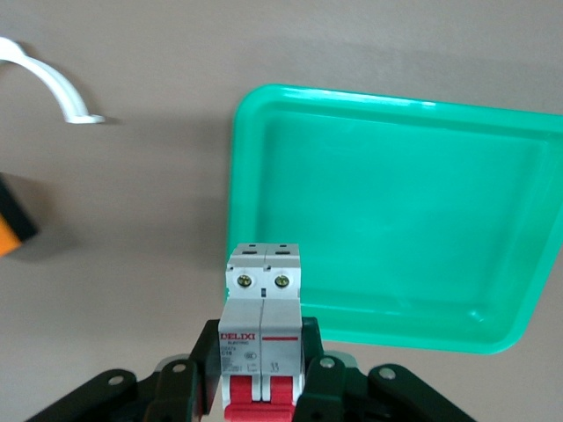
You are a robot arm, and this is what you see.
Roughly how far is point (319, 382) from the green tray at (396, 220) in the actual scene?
~0.281m
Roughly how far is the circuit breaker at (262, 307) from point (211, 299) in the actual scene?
~0.262m
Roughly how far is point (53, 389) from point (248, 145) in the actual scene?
~0.434m
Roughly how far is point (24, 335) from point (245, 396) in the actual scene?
~0.425m
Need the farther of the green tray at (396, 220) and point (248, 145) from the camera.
the green tray at (396, 220)
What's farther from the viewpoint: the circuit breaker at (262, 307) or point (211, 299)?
point (211, 299)
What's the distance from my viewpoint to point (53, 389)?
~0.455m
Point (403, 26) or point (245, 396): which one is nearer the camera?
point (245, 396)
